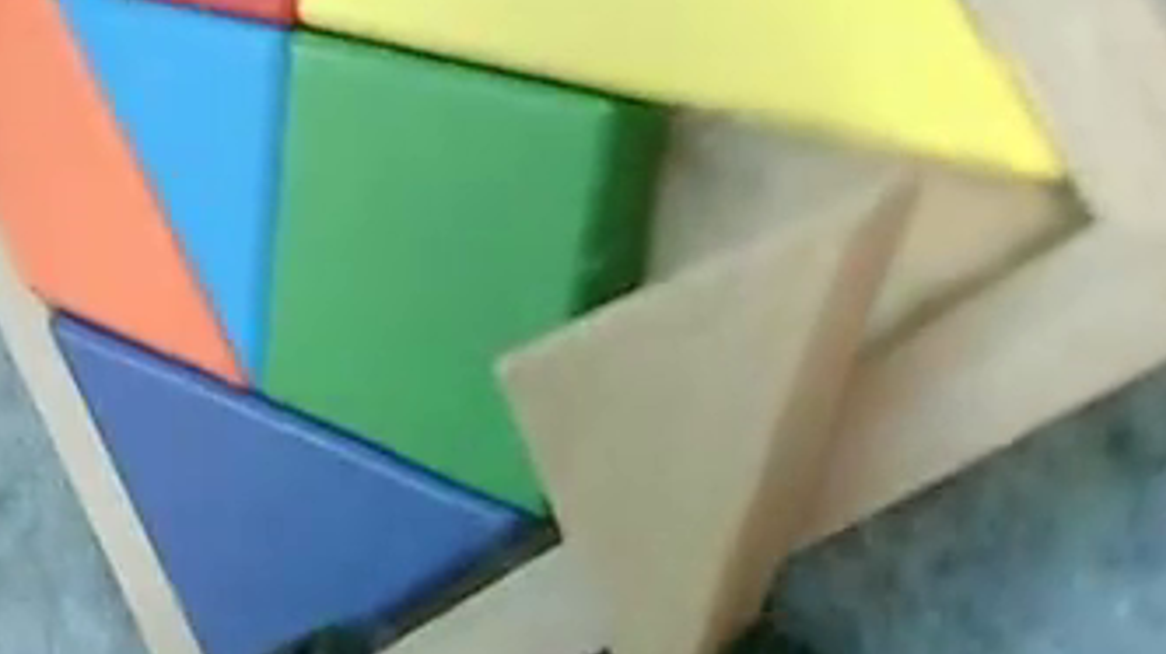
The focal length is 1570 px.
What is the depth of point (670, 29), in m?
0.117
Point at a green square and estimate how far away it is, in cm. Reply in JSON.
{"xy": [463, 204], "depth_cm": 13.2}
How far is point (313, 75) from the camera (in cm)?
14.0
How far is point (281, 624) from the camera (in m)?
0.157
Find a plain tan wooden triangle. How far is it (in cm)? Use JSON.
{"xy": [674, 414], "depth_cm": 11.1}
